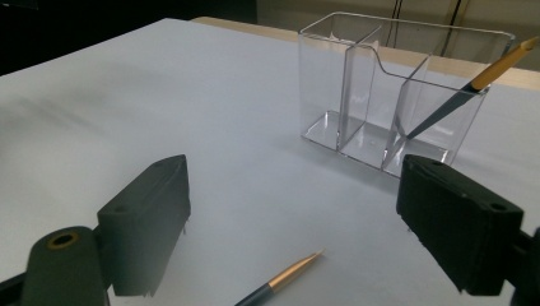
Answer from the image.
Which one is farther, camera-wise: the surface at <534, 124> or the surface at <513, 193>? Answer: The surface at <534, 124>.
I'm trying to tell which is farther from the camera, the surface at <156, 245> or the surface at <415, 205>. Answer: The surface at <415, 205>.
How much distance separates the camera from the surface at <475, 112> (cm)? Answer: About 16.0 cm.
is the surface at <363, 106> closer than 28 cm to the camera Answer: Yes.
